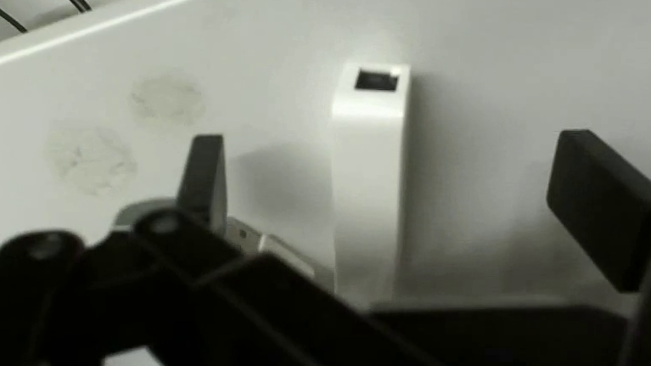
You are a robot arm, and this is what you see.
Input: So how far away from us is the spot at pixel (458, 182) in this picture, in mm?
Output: 188
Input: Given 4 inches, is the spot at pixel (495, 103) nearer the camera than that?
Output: no
